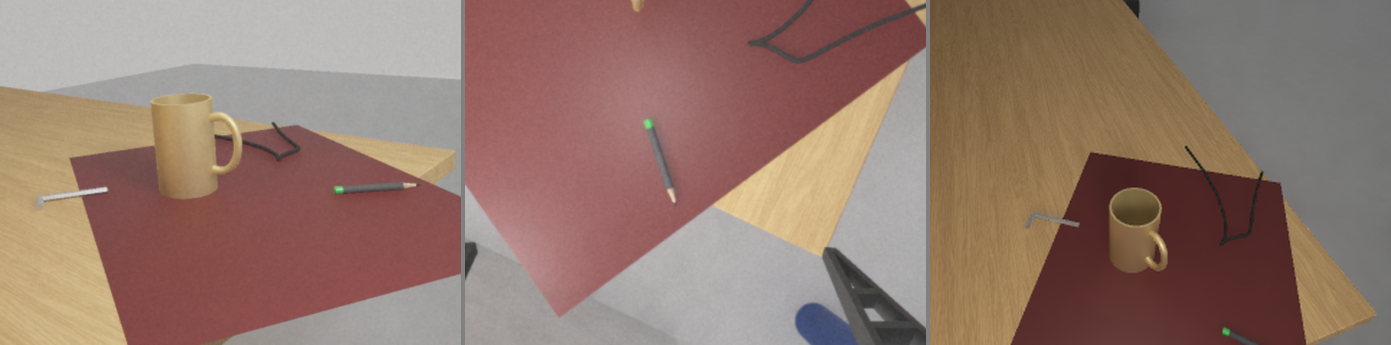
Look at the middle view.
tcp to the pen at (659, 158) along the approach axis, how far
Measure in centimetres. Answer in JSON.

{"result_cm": 31.4}

